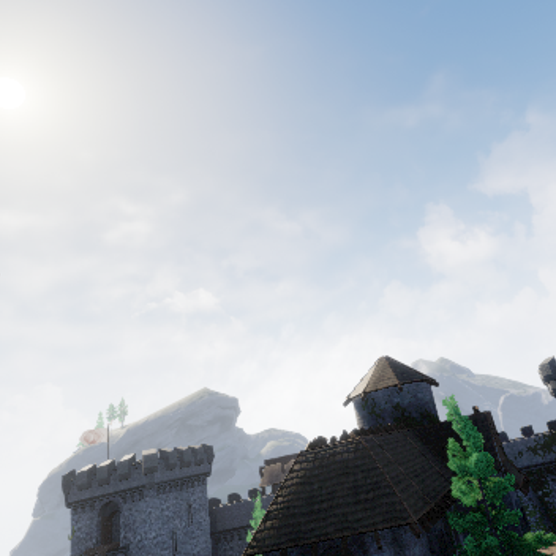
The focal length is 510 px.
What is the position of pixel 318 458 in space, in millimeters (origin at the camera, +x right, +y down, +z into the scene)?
(2059, 7711, 23292)

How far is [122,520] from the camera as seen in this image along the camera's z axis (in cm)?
5699

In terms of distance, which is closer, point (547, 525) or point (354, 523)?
point (354, 523)

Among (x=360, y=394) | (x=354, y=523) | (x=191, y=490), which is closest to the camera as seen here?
(x=354, y=523)

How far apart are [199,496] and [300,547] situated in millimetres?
44577

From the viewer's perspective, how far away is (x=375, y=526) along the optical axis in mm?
19905

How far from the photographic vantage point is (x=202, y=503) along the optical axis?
63.3m

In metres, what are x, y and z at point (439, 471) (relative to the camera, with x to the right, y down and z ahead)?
(9.04, 10.29, 27.88)

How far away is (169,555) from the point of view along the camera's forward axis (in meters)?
56.7

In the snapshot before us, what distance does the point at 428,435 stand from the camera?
3180 cm

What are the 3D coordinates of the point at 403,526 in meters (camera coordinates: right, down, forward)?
(4.95, 9.18, 19.85)

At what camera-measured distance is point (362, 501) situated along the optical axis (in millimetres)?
20855

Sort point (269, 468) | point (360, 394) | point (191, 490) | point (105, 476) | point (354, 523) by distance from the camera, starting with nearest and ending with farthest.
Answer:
point (354, 523) → point (360, 394) → point (105, 476) → point (191, 490) → point (269, 468)

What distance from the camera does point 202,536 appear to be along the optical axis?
203 feet

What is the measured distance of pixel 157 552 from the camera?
55359 mm

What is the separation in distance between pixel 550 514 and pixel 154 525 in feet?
130

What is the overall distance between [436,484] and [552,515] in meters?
35.3

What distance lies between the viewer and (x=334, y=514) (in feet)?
69.4

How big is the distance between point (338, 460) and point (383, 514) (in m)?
3.15

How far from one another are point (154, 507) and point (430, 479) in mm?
38534

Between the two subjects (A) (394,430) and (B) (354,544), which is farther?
(A) (394,430)

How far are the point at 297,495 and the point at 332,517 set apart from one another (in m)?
1.99
